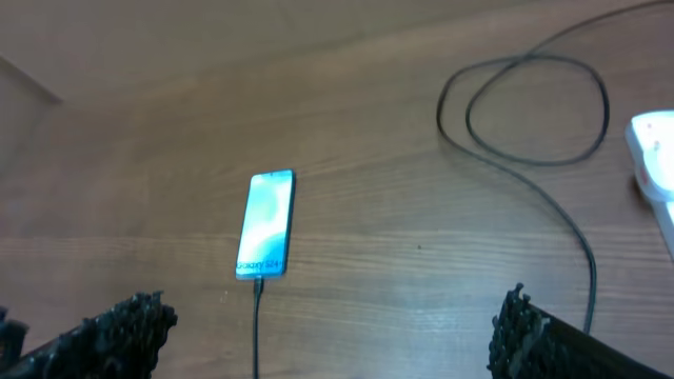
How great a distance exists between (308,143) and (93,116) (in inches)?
23.83

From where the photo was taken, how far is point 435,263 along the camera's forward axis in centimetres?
39.1

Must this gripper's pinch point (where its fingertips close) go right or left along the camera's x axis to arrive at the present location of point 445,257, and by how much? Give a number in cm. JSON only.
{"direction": "right", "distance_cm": 12.9}

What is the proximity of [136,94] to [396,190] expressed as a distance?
67.4cm

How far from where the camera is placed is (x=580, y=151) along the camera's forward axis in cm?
39.4

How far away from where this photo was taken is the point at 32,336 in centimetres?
55.0

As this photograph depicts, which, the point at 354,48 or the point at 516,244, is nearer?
the point at 516,244

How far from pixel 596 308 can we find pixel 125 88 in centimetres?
96.3

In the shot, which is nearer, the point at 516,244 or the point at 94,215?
the point at 516,244

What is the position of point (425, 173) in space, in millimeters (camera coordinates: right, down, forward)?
(121, -20, 448)

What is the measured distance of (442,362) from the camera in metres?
0.344

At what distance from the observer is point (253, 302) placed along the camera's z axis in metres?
0.445

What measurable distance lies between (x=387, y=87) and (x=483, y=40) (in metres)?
0.161

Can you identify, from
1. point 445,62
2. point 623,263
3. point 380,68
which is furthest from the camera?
point 380,68

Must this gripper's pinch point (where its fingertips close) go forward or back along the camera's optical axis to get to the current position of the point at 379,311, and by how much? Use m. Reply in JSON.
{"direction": "forward", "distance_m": 0.293}

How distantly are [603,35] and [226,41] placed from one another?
2.010 feet

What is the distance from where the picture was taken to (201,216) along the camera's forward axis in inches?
21.42

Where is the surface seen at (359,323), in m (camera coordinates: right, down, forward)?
(0.029, 0.154, 0.388)

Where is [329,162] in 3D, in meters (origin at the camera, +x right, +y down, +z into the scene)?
(-0.007, -0.038, 0.508)

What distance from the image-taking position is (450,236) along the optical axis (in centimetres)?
40.0

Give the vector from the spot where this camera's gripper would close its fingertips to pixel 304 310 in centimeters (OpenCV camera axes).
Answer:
(-3.5, 11.4, 32.3)

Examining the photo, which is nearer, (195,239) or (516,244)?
(516,244)

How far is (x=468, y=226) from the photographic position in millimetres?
398

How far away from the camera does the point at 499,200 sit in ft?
1.309

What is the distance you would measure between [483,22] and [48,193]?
908 mm

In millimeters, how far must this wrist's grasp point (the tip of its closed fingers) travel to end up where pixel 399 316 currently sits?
312

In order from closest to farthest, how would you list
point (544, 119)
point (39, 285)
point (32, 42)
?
point (544, 119) → point (39, 285) → point (32, 42)
